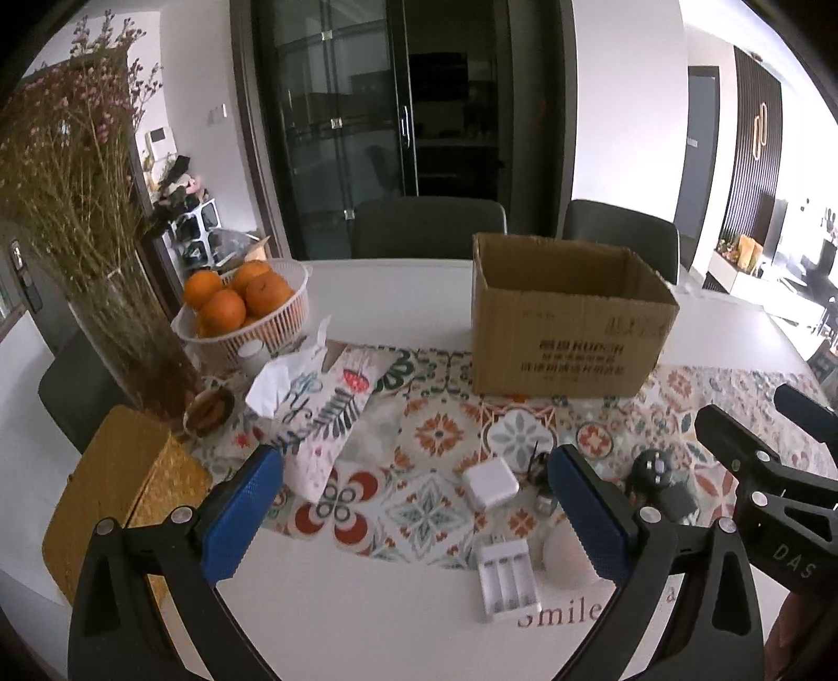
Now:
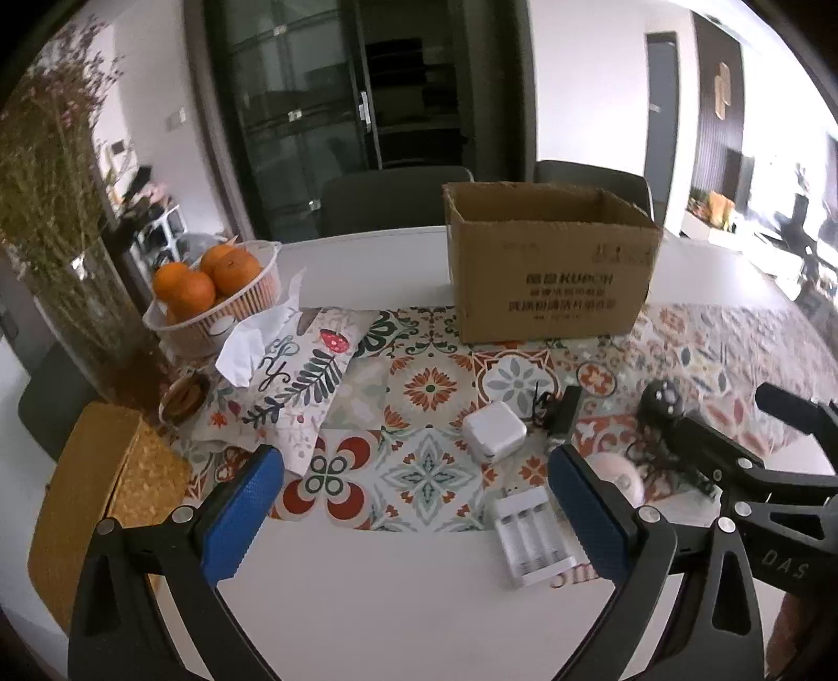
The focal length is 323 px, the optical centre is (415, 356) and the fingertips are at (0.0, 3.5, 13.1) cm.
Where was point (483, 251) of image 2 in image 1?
[502, 316]
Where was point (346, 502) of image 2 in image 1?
[351, 529]
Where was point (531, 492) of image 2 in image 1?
[514, 542]
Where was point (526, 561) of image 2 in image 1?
[499, 601]
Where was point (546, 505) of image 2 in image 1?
[525, 555]
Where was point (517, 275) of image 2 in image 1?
[532, 340]
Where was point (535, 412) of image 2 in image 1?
[530, 468]
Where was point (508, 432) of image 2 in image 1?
[502, 488]
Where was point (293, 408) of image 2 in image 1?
[312, 442]
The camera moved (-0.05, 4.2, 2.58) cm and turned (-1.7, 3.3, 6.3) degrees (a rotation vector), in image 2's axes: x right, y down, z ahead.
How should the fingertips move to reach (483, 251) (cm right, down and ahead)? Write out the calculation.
Match in image 1: (502, 316)
Lens distortion: too large to triangulate
Depth by eye ≈ 28.5 cm
Right of the camera ≈ 6.3 cm
Down from the camera ≈ -9.8 cm
Offset = (right, down, depth) - fingertips = (6.3, -9.8, 28.5) - (0.0, 3.5, 13.1) = (6.3, -13.3, 15.4) cm
Between the fingers? no
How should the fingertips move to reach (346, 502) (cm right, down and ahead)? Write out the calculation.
Match in image 1: (351, 529)
Lens distortion: too large to triangulate
Depth by eye ≈ 25.5 cm
Right of the camera ≈ -6.0 cm
Down from the camera ≈ 12.7 cm
Offset = (right, down, depth) - fingertips = (-6.0, 12.7, 25.5) - (0.0, 3.5, 13.1) = (-6.0, 9.2, 12.4) cm
Between the fingers? no
